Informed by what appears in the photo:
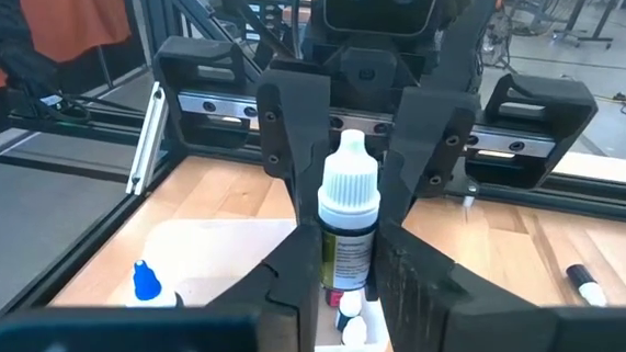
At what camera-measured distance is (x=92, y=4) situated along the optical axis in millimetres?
2335

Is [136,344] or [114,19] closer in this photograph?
[136,344]

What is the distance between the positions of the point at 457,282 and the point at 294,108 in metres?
0.09

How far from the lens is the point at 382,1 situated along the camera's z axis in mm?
141

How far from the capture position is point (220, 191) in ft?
1.52

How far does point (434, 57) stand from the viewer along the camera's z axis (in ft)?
0.51

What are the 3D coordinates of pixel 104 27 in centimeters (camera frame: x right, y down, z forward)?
(-146.0, -103.8, 248.4)

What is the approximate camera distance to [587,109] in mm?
139

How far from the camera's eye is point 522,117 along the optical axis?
0.523 ft

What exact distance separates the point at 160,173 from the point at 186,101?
0.35 meters

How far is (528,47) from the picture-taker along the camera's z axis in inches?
159.10

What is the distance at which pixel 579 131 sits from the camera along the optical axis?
0.485 ft

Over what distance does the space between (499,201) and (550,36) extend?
4.98 meters

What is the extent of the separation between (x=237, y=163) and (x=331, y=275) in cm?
43.3

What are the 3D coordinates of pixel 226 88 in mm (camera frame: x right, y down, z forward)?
(-41, -42, 169)

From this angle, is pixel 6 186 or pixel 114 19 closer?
pixel 6 186

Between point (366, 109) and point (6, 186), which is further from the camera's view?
point (6, 186)

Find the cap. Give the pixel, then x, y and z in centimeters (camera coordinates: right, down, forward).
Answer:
(350, 190), at (1.0, 0.4, 9.3)

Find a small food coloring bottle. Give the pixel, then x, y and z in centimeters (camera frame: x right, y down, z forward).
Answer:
(350, 228), at (1.0, 1.4, 9.7)
